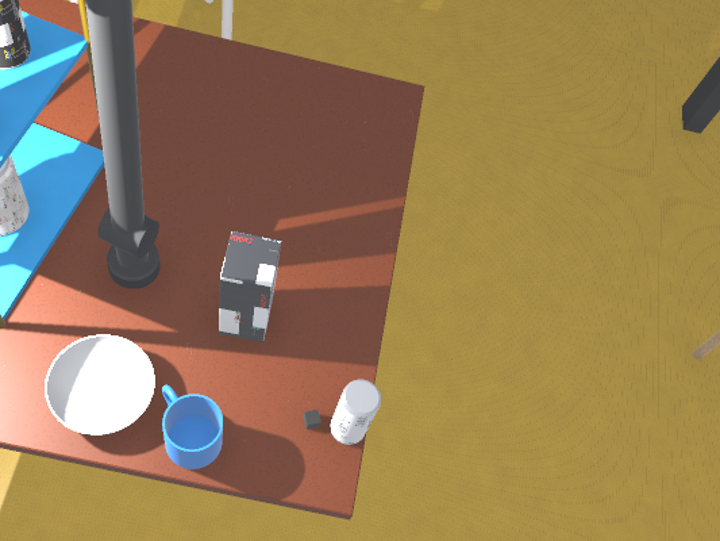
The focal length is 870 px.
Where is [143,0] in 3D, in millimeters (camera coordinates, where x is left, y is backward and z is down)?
(679, -2735, -846)

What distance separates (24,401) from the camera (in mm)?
1214

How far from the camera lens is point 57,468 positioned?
6.647 feet

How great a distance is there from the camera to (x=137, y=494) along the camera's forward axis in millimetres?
2027

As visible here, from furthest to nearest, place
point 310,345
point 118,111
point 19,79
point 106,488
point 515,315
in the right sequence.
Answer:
point 515,315 > point 106,488 > point 310,345 > point 19,79 > point 118,111

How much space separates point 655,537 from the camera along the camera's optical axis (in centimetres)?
217.3

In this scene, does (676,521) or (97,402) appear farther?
(676,521)

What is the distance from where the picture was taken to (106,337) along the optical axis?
4.050ft

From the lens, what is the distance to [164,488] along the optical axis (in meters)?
2.04

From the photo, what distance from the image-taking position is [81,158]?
1400mm

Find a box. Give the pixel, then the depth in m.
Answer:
(247, 286), 1.155 m

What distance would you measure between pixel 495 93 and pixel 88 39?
1.81 meters

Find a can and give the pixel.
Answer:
(355, 411)

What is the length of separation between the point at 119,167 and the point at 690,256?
6.558ft

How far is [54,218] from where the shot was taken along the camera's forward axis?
1.34 metres

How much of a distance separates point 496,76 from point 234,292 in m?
1.87

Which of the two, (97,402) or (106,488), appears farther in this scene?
(106,488)

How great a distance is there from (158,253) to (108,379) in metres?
0.20

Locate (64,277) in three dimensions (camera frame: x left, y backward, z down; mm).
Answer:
(448, -1311, 11)
